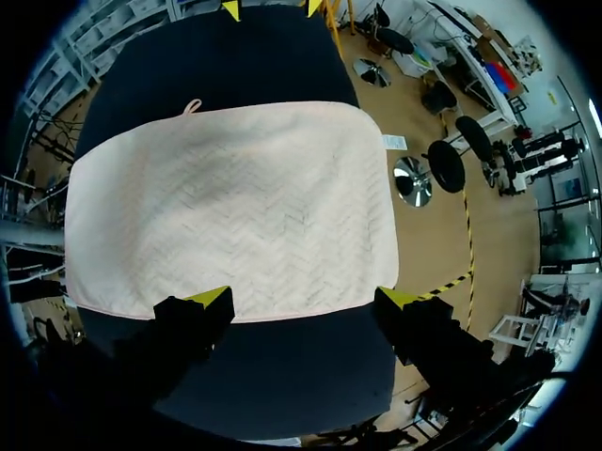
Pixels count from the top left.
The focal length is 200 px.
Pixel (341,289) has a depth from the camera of 11.0in.
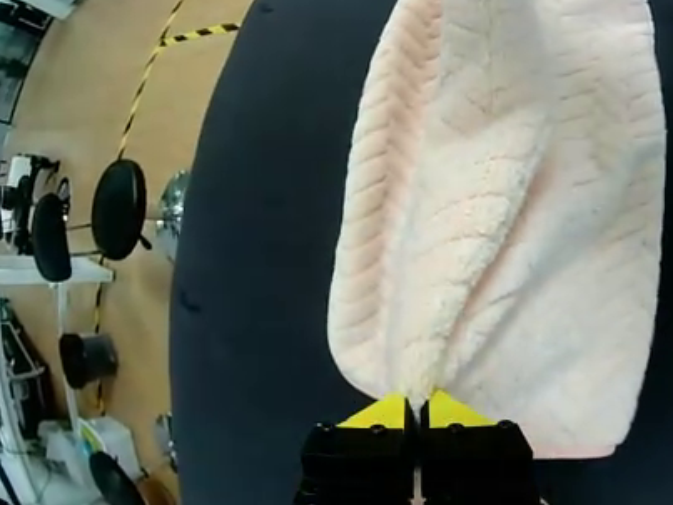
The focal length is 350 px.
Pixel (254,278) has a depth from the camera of 10.2in.
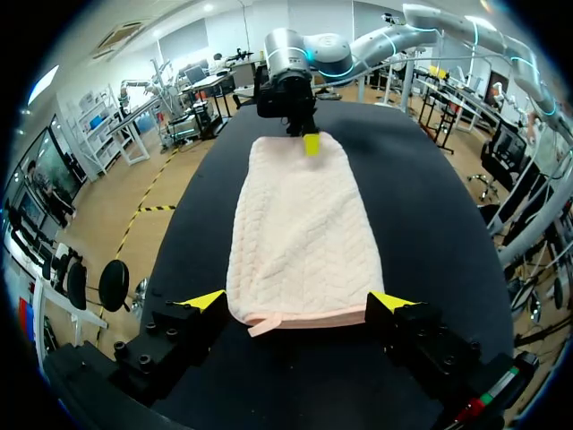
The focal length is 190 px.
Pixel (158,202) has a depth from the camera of 55.7in.
